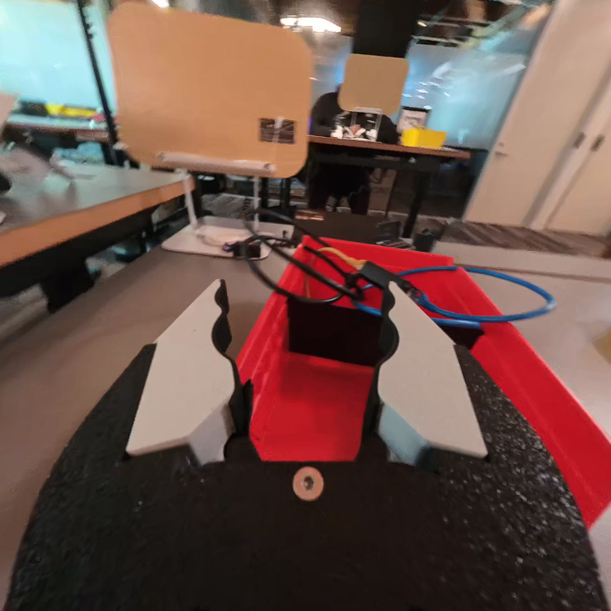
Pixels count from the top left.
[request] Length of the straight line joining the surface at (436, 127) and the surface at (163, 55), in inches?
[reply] 155.3 inches
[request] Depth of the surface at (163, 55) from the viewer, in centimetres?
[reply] 43.5 centimetres
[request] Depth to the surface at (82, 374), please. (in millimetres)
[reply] 262 millimetres
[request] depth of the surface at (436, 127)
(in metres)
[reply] 3.315 metres
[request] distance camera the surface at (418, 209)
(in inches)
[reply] 79.6 inches
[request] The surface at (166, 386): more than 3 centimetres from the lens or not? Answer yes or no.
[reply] yes
